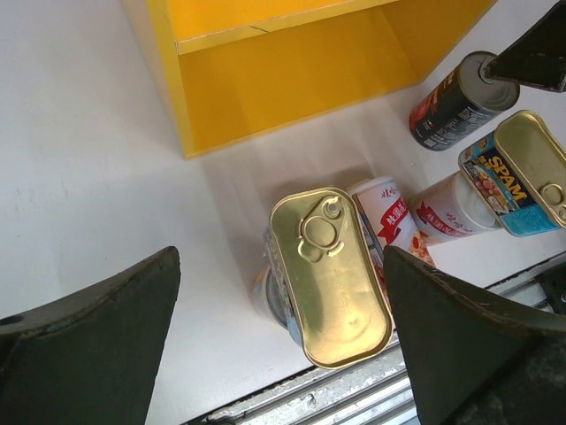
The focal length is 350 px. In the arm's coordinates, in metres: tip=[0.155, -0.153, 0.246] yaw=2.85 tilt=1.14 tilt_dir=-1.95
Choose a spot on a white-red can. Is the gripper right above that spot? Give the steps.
White-red can: pixel (448, 212)
Spot straight below the gripper: (244, 284)
Gap right in the image: about 0.186 m
Gap up in the image: about 0.063 m
Image right, in the arm's axes = (cos(yaw), sin(yaw)) = (cos(2.85), sin(2.85)) = (-0.958, 0.287)
Image up, in the arm's axes = (-sin(yaw), cos(yaw)) = (-0.287, -0.958)
Move = gap right * image right + gap up * image up = 0.186 * (-0.958, 0.287) + 0.063 * (-0.287, -0.958) = (-0.196, -0.007) m
Goal = tip + move = (0.155, -0.153) + (-0.196, -0.007) = (-0.041, -0.160) m
Distance to move = sqrt((-0.196)^2 + (-0.007)^2) = 0.196 m
Lined up (within 0.02 m)? 0.196 >= 0.02, so no
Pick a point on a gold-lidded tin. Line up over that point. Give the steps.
Gold-lidded tin: pixel (321, 256)
Spot straight below the gripper: (244, 284)
Gap right in the image: about 0.032 m
Gap up in the image: about 0.007 m
Image right, in the arm's axes = (cos(yaw), sin(yaw)) = (cos(2.85), sin(2.85)) = (-0.958, 0.287)
Image up, in the arm's axes = (-sin(yaw), cos(yaw)) = (-0.287, -0.958)
Move = gap right * image right + gap up * image up = 0.032 * (-0.958, 0.287) + 0.007 * (-0.287, -0.958) = (-0.033, 0.002) m
Goal = tip + move = (0.155, -0.153) + (-0.033, 0.002) = (0.122, -0.151) m
Distance to move = sqrt((-0.033)^2 + 0.002^2) = 0.033 m
Lined up to begin with (within 0.02 m)? 0.033 >= 0.02, so no
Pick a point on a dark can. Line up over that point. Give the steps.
Dark can: pixel (466, 99)
Spot straight below the gripper: (244, 284)
Gap right in the image: about 0.223 m
Gap up in the image: about 0.187 m
Image right, in the arm's axes = (cos(yaw), sin(yaw)) = (cos(2.85), sin(2.85)) = (-0.958, 0.287)
Image up, in the arm's axes = (-sin(yaw), cos(yaw)) = (-0.287, -0.958)
Move = gap right * image right + gap up * image up = 0.223 * (-0.958, 0.287) + 0.187 * (-0.287, -0.958) = (-0.267, -0.115) m
Goal = tip + move = (0.155, -0.153) + (-0.267, -0.115) = (-0.112, -0.268) m
Distance to move = sqrt((-0.267)^2 + (-0.115)^2) = 0.291 m
Lined up to begin with (within 0.02 m)? 0.291 >= 0.02, so no
